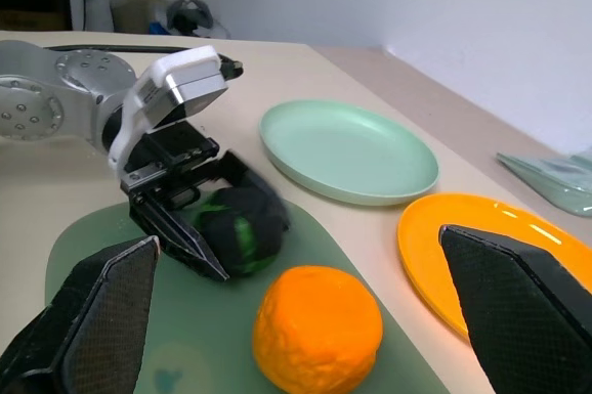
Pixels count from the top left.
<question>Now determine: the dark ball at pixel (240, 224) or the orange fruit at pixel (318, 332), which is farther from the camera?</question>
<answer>The dark ball</answer>
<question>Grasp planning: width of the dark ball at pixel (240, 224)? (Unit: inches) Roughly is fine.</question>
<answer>2 inches</answer>
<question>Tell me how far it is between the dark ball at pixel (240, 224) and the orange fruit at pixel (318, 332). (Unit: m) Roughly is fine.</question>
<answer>0.09 metres</answer>
